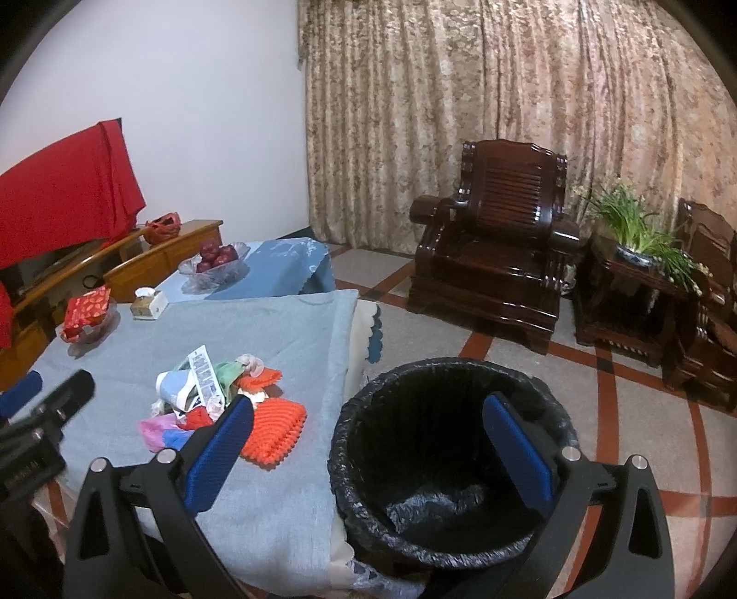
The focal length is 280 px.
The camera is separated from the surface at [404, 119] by 1821 mm.
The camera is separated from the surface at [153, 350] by 552 mm.
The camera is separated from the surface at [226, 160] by 1760 mm.
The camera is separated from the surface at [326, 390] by 424 mm.
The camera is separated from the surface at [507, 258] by 1344 mm.
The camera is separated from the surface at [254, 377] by 433 mm.
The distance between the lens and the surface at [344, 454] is 319 mm.
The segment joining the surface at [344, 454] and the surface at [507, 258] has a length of 1357 mm.
